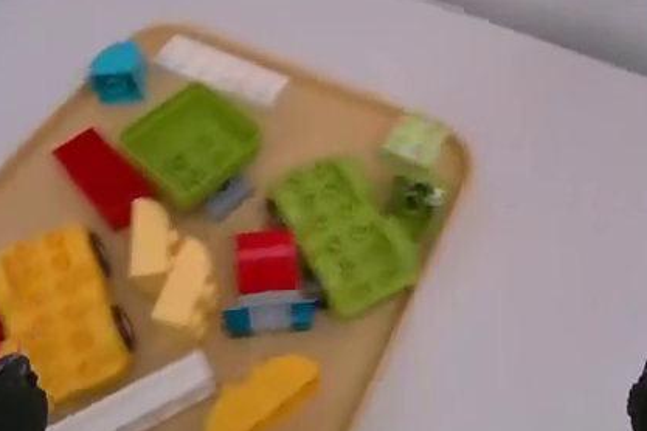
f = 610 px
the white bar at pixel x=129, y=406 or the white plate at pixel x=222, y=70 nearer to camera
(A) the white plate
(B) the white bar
B

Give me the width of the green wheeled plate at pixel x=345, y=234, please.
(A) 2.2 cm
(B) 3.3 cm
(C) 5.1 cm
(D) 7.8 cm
C

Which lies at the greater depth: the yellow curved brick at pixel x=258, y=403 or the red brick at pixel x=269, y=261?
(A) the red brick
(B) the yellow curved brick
A

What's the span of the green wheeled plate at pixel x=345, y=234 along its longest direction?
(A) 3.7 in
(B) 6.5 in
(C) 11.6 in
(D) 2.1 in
A

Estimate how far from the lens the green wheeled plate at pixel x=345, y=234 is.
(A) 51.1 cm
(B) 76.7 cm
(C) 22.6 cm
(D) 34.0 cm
D

